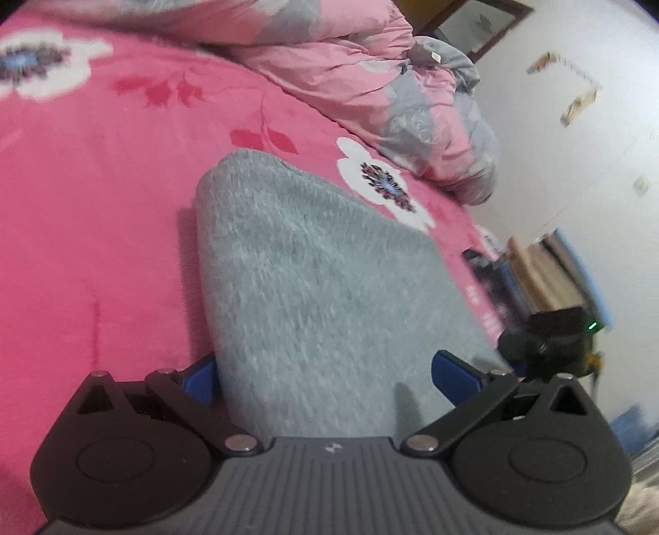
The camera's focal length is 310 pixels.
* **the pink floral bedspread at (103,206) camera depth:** 13.3 centimetres
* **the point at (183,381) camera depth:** 9.1 centimetres
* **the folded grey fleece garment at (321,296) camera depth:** 15.0 centimetres
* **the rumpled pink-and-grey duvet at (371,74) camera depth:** 58.3 centimetres
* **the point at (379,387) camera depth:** 13.6 centimetres
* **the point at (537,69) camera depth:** 139.8 centimetres
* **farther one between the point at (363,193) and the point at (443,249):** The point at (443,249)
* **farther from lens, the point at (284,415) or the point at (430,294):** The point at (430,294)
